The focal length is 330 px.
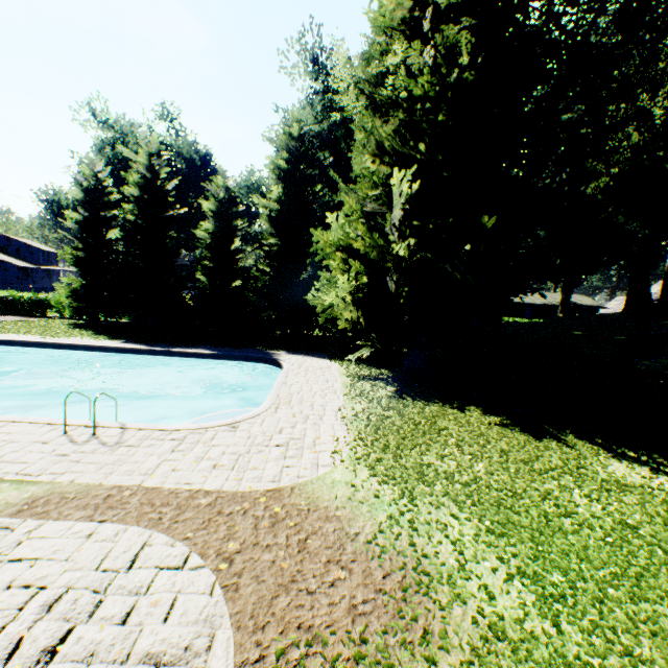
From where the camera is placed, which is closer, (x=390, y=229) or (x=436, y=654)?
(x=436, y=654)

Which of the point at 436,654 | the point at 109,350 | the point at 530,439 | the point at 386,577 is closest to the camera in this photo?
the point at 436,654

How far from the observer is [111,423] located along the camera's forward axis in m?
8.59

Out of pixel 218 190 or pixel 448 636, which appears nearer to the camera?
pixel 448 636

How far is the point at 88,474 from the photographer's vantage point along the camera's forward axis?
6.39m

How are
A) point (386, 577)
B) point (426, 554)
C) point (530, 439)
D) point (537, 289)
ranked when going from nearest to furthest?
1. point (386, 577)
2. point (426, 554)
3. point (530, 439)
4. point (537, 289)

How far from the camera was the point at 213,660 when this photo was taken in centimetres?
339

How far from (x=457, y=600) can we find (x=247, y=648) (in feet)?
8.55

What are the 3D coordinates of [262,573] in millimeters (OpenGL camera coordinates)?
(-957, -3208, -4473)

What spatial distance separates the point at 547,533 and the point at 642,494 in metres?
3.33

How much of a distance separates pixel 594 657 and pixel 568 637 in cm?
25

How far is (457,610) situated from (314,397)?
8288 millimetres

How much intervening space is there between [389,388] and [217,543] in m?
9.74

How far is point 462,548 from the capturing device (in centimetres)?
519

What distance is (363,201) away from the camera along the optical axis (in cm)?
1720

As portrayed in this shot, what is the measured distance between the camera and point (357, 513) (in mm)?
5852

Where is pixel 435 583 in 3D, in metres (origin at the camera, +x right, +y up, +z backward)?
(1.35, -3.31, -4.42)

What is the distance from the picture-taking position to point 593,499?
677 centimetres

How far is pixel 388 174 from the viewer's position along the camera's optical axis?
16016 millimetres

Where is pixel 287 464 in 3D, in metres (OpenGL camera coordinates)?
(-1.01, -2.85, -7.27)

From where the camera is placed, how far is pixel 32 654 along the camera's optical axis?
3324mm

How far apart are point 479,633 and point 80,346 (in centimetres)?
2121

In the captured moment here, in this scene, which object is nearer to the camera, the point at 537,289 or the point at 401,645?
the point at 401,645
